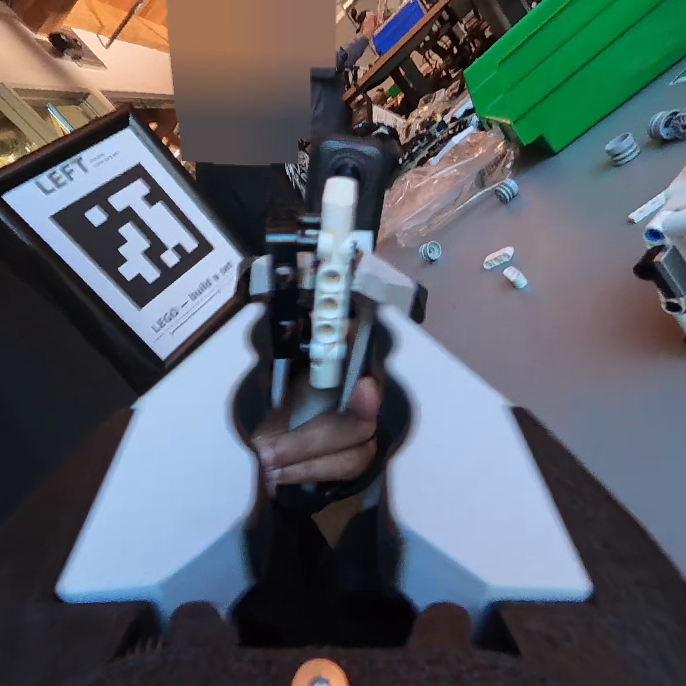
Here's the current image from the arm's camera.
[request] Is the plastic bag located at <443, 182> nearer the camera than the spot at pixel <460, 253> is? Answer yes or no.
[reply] No
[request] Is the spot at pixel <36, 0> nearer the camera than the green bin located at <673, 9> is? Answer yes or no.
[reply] No
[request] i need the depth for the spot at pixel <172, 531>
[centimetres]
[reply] Roughly 6.8 centimetres
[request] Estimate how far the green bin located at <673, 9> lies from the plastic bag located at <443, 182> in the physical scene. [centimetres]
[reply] Roughly 22.2 centimetres
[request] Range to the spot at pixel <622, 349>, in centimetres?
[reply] Roughly 21.7 centimetres
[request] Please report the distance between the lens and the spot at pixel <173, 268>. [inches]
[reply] Roughly 25.8 inches
